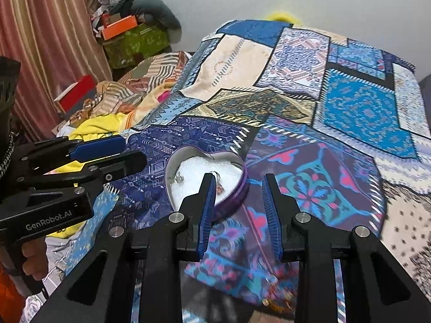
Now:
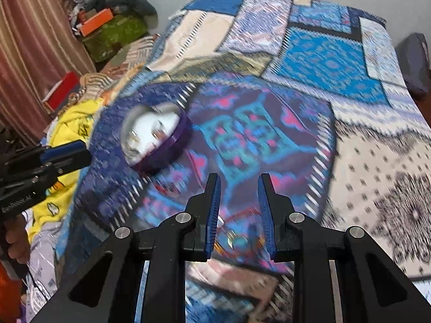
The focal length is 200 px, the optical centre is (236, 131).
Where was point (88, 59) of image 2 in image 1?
[106, 64]
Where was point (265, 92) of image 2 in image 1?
[322, 148]
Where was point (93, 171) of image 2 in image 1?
[123, 210]
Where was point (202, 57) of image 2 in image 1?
[241, 90]
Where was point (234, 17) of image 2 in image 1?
[272, 49]
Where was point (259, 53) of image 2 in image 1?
[300, 95]
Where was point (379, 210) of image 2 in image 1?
[415, 265]
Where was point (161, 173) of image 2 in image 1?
[213, 227]
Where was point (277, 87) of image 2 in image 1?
[329, 140]
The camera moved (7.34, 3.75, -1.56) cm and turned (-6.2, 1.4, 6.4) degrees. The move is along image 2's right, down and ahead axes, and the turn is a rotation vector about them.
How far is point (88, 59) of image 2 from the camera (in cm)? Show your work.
Same point in image 1: (106, 64)
Lens distortion: too large to triangulate
Depth ≈ 138.2 cm
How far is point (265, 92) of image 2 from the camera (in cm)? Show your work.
Same point in image 1: (322, 148)
Lens distortion: too large to triangulate
Depth ≈ 28.2 cm
